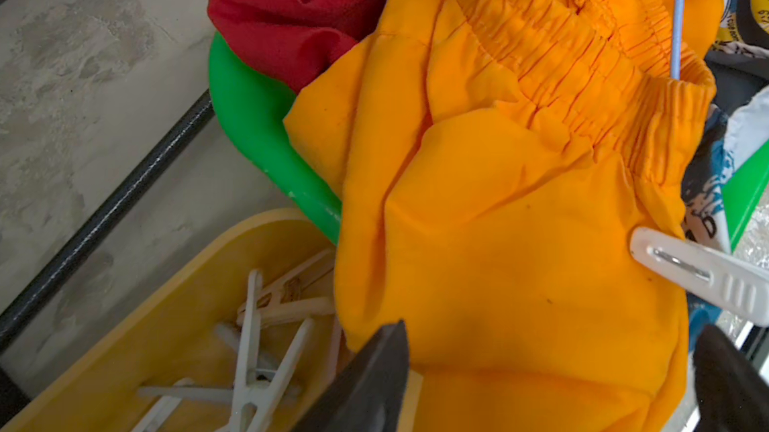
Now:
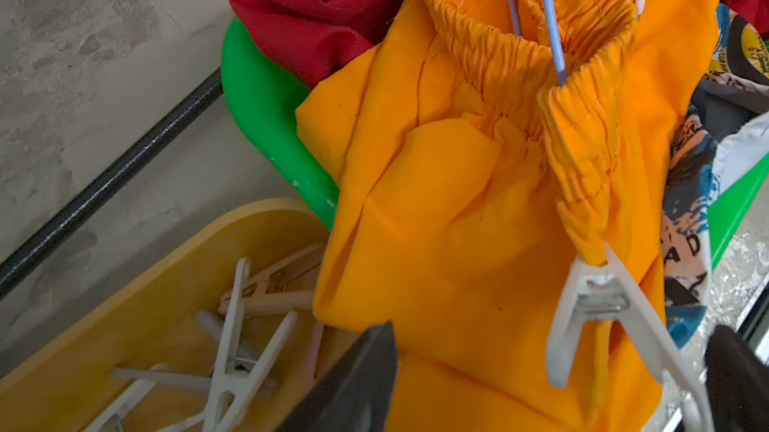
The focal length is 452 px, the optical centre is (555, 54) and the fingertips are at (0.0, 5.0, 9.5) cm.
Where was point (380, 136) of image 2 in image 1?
[389, 136]
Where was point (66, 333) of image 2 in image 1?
[84, 358]
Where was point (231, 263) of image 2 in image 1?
[243, 275]
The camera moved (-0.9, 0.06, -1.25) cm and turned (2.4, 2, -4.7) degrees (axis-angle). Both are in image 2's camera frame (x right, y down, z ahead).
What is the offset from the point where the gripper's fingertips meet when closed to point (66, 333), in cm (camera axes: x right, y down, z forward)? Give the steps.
Match in image 1: (84, 358)
Lens distortion: small
With the camera's turn undone = (84, 358) rotated by (-2.4, -2, 4.7) degrees = (9, 356)
Disparity in x = 9 − 66 = -57 px
Pixels from centre = 9 − 555 = -546 px
Depth = (focal length × move right − pixels from centre × move ahead) ÷ disparity = (452 × (-0.9) − (-546) × (-1.25)) ÷ (-57) = (-406.8 − 682.5) ÷ (-57) = -1089.3 ÷ (-57) = 19.1 cm
Right of the camera ≈ -20.7 cm
Down from the camera ≈ 11.1 cm
From the fingertips = (right, down, depth) − fingertips = (-20.7, 11.1, 19.1) − (0.0, 5.0, 9.5) = (-20.7, 6.1, 9.6) cm
Would closing now pinch that exact spot? no
